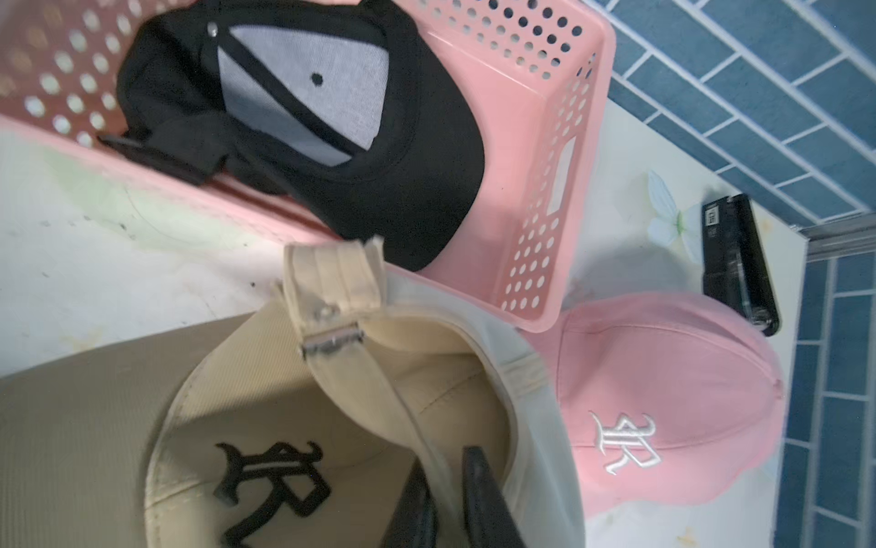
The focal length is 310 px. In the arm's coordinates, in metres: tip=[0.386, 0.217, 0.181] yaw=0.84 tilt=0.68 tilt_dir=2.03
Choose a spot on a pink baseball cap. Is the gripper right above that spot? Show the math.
Pink baseball cap: pixel (664, 370)
Where the gripper would land: (444, 459)
Error right in the image: about 0.191 m
Error up in the image: about 0.014 m
Image right, in the arm's axes = (cos(yaw), sin(yaw)) = (cos(0.84), sin(0.84)) = (0.667, 0.745)
Image up, in the arm's axes = (-sin(yaw), cos(yaw)) = (-0.745, 0.667)
Move = error right * image right + error up * image up = 0.191 * (0.667, 0.745) + 0.014 * (-0.745, 0.667) = (0.117, 0.152) m
Target = tip + move = (0.386, 0.217) + (0.117, 0.152) = (0.503, 0.369) m
Length of the move = sqrt(0.117^2 + 0.152^2) = 0.192 m
Lined up (within 0.02 m)? 0.192 >= 0.02, so no
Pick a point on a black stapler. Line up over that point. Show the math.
Black stapler: pixel (737, 284)
Where the gripper would land: (444, 459)
Error right in the image: about 0.388 m
Error up in the image: about 0.094 m
Image right, in the arm's axes = (cos(yaw), sin(yaw)) = (cos(0.84), sin(0.84)) = (0.667, 0.745)
Image up, in the arm's axes = (-sin(yaw), cos(yaw)) = (-0.745, 0.667)
Move = error right * image right + error up * image up = 0.388 * (0.667, 0.745) + 0.094 * (-0.745, 0.667) = (0.189, 0.352) m
Target = tip + move = (0.386, 0.217) + (0.189, 0.352) = (0.575, 0.569) m
Length of the move = sqrt(0.189^2 + 0.352^2) = 0.400 m
Lined up already (within 0.02 m)? 0.400 >= 0.02, so no
